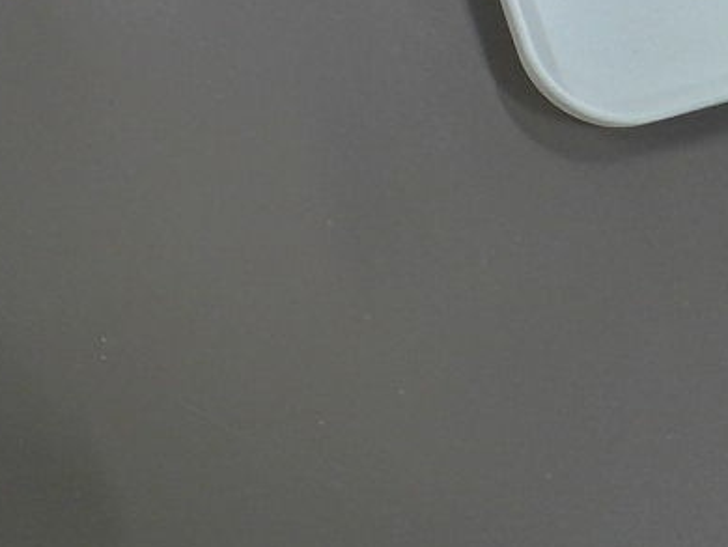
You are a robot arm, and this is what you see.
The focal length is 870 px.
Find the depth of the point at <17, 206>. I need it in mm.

Looks like 262 mm.

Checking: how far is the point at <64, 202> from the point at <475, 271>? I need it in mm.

Roughly 134 mm.

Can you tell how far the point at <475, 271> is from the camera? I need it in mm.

It's about 288 mm away.

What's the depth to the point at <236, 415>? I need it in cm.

About 26.5 cm.

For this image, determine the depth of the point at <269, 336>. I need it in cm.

Close to 27.1 cm.

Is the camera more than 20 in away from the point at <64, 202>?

No.

